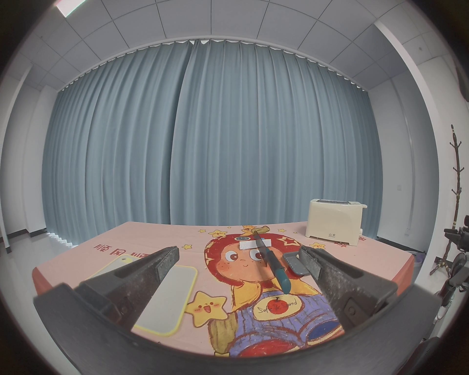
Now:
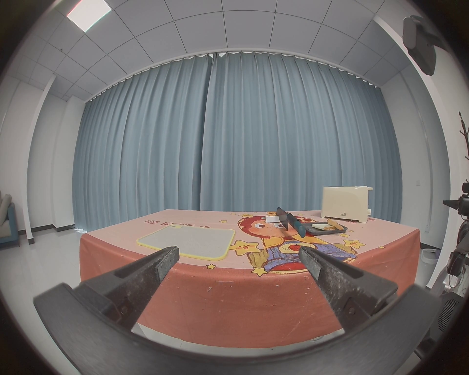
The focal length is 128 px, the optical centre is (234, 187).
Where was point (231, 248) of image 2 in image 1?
[187, 309]
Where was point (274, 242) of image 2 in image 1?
[248, 295]
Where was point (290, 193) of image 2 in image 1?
[269, 197]
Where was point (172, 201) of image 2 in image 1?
[139, 203]
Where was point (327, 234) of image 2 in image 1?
hidden
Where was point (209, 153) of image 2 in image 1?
[180, 151]
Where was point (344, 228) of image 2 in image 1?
hidden
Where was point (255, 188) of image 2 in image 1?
[231, 192]
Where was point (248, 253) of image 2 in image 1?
[210, 322]
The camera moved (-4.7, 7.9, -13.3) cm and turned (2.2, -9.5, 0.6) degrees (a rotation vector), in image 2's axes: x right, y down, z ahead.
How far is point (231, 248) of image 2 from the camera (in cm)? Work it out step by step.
In image 1: (187, 309)
Lens distortion: too large to triangulate
Depth ≈ 30.5 cm
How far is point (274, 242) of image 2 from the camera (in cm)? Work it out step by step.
In image 1: (248, 295)
Lens distortion: too large to triangulate
Depth ≈ 33.5 cm
